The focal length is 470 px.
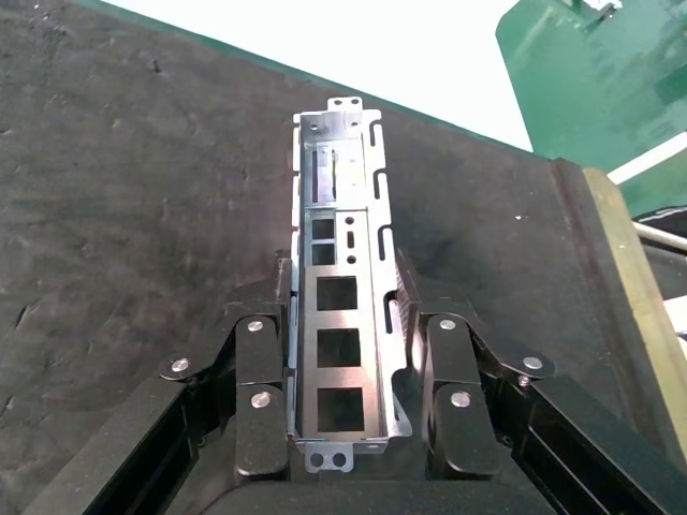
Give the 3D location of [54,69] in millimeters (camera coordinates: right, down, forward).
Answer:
(-100, -65, 154)

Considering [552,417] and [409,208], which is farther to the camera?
[409,208]

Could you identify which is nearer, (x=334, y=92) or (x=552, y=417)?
(x=552, y=417)

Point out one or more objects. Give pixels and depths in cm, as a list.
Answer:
- felt floor (74, 236): 13.4 cm

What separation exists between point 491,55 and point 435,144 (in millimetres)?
421

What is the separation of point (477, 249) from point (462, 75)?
0.380m

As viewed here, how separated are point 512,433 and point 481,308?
115 millimetres

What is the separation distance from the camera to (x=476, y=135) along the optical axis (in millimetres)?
289

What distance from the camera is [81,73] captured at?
0.522 feet

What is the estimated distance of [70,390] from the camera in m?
0.117

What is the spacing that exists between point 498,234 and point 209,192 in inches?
6.24

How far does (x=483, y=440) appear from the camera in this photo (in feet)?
0.281

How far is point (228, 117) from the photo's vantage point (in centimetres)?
18.6

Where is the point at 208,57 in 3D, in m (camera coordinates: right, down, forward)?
(-0.057, -0.085, 0.195)

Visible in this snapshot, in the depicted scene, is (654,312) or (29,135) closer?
(29,135)

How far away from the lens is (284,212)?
181 mm

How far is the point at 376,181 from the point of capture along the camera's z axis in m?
0.173

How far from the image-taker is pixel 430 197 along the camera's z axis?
0.238 meters
